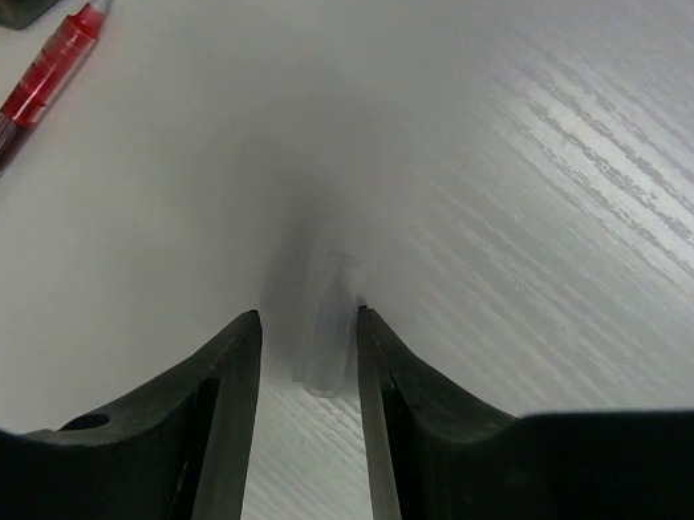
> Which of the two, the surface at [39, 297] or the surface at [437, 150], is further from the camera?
My answer is the surface at [39, 297].
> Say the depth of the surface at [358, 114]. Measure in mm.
Roughly 139 mm from the viewpoint.
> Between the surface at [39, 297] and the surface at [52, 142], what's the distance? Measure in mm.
The distance is about 51 mm.
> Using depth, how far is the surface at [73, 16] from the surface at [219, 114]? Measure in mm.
I get 48 mm.
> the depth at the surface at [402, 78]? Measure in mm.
135 mm.
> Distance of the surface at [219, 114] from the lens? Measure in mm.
Close to 145 mm.
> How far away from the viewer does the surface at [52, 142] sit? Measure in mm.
Close to 154 mm.
